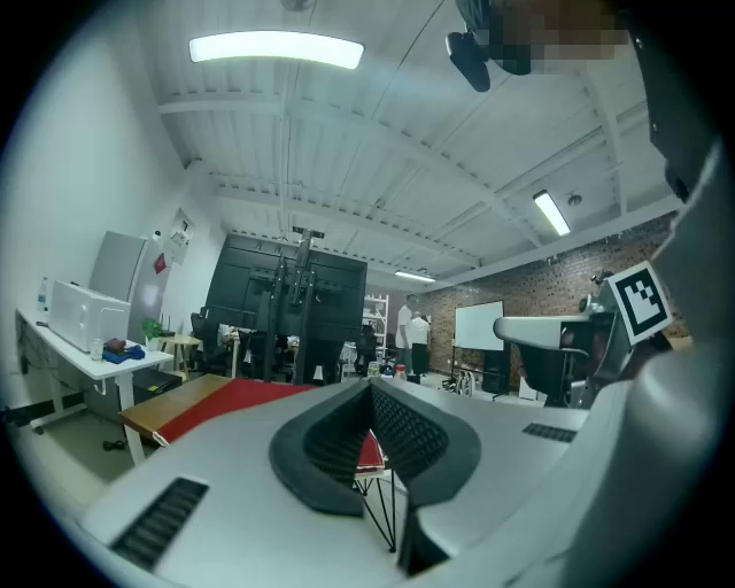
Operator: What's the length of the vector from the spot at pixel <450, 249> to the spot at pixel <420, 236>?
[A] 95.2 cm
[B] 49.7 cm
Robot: A
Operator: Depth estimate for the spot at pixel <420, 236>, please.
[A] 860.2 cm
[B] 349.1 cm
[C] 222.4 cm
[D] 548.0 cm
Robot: B
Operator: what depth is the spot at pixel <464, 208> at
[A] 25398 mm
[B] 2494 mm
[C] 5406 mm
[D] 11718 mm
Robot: B
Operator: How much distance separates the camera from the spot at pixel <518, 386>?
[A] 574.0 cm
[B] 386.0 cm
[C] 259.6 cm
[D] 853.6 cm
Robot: C
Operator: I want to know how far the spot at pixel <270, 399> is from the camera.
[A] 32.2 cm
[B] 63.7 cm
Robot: B
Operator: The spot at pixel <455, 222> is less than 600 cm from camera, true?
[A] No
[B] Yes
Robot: B
